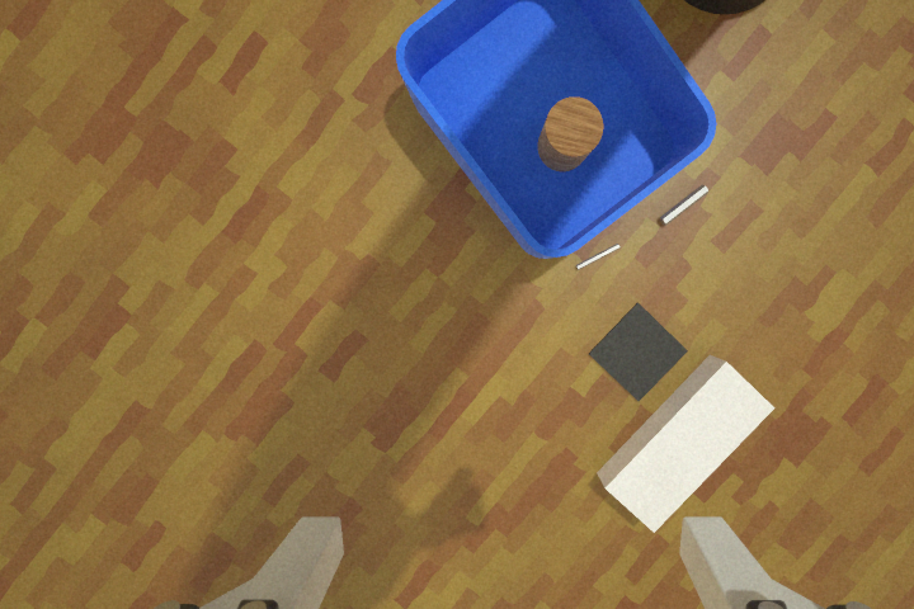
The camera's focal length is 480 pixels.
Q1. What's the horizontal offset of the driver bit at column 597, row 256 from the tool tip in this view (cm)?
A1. 5.6 cm to the right.

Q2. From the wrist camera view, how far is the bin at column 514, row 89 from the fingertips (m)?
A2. 0.267 m.

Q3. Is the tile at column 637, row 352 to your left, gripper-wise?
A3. No.

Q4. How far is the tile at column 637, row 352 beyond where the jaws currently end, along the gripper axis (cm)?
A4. 20.6 cm.

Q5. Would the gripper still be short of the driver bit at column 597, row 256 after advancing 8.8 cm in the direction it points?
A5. Yes.

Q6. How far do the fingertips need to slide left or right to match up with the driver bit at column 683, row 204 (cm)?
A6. 11.1 cm to the right.

